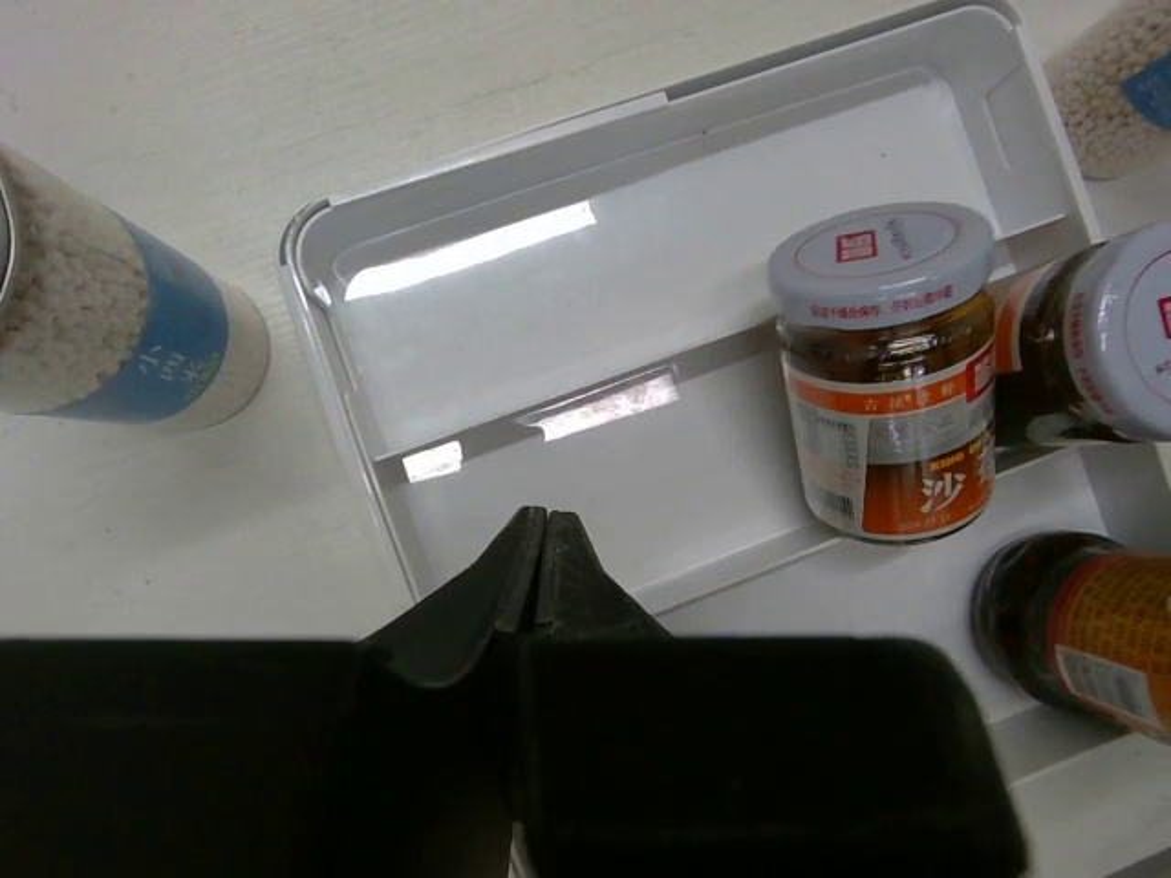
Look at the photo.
Operator: Which one is farther, camera-wise: the tray or the short labelled-lid jar at 888,311?
Robot: tray
Operator: So how long's the short labelled-lid jar at 888,311 (m)?
Robot: 0.106
Operator: Please report the distance between the lens and the tall jar at 119,330. (in m)
Robot: 0.172
Operator: How far do you reckon the tray at 535,319 is from the tall jar at 119,330 (m)?
Robot: 0.140
